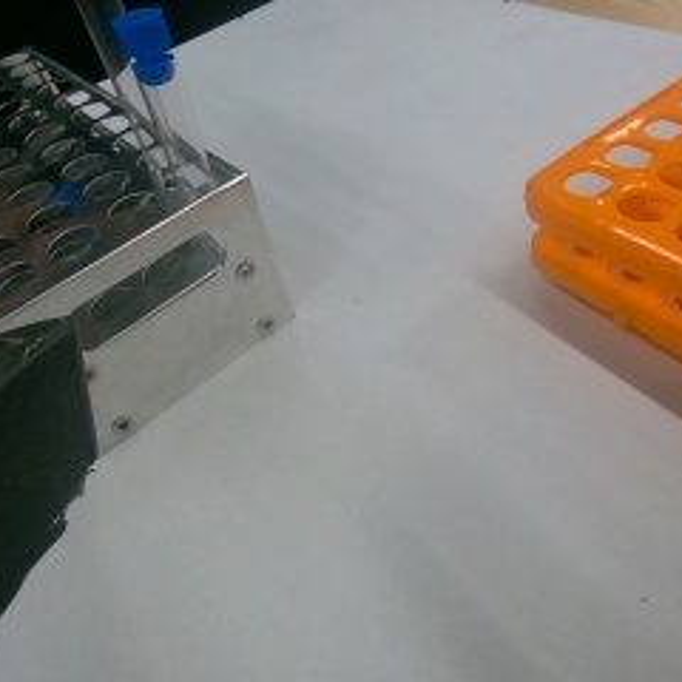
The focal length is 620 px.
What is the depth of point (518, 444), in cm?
21.0
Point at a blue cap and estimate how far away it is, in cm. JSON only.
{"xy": [146, 49], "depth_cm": 19.4}
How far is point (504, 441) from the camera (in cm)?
21.2
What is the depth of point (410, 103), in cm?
38.4
